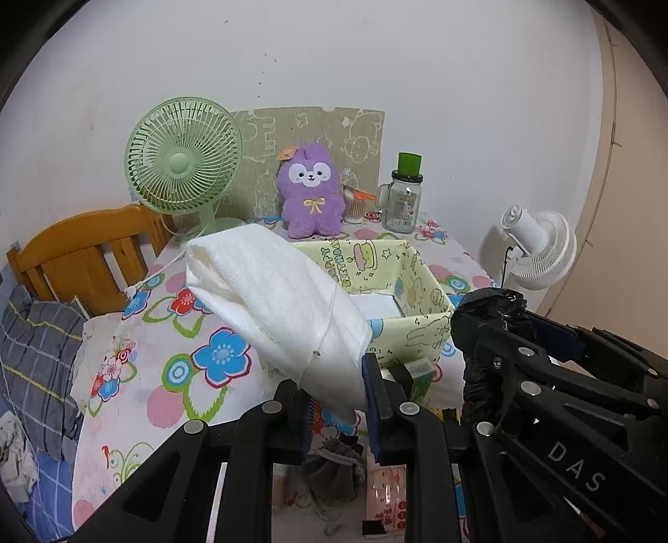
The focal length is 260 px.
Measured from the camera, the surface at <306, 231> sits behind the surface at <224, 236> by 45.6 centimeters.
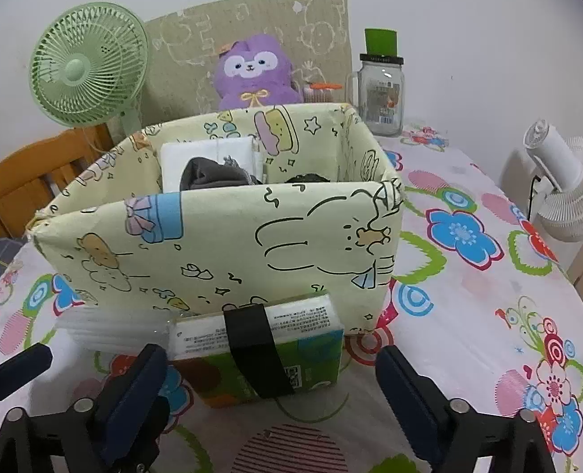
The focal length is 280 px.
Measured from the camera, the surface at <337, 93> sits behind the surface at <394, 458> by 33.1 centimeters.
